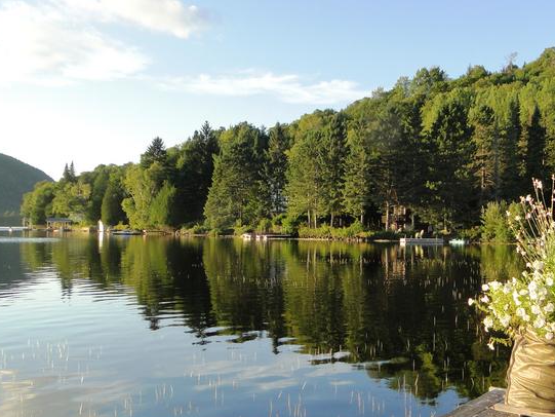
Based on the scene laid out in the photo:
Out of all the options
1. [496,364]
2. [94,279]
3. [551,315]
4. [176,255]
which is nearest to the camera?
[551,315]

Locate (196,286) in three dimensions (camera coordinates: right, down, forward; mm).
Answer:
(-4490, 4323, 32728)

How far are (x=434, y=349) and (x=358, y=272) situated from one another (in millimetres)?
21647

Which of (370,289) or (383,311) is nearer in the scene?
(383,311)

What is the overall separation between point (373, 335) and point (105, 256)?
44.5 metres

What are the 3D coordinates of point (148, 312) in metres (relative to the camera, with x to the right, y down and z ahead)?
(-5.31, 4.31, 24.37)

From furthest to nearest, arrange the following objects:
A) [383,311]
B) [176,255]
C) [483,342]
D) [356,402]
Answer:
[176,255] > [383,311] > [483,342] > [356,402]

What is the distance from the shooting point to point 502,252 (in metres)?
57.2

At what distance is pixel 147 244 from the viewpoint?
7862 centimetres

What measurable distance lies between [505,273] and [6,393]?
29.9m

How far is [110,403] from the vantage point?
41.3ft

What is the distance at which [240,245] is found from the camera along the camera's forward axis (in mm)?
73349

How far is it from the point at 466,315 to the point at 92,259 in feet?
134

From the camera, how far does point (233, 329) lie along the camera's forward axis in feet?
66.8

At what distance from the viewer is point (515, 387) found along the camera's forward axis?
6791 mm

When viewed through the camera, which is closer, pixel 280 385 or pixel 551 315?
pixel 551 315

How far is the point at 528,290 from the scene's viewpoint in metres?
6.58

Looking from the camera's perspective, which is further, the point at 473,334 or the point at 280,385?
the point at 473,334

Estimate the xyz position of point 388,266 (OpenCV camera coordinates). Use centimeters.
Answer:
(811, 425, 4209)

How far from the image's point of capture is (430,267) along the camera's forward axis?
135 feet

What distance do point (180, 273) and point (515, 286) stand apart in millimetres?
34069

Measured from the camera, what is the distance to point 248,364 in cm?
1553

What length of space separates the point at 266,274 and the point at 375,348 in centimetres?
2105
